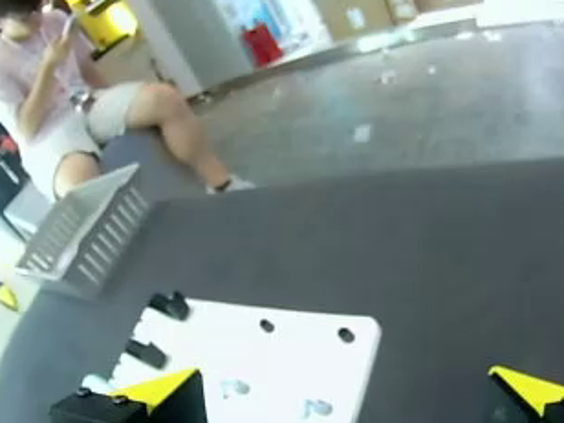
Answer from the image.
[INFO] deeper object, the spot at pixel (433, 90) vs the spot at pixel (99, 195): The spot at pixel (433, 90).
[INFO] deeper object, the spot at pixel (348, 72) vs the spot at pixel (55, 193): The spot at pixel (348, 72).
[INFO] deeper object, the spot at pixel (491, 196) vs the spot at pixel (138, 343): The spot at pixel (138, 343).
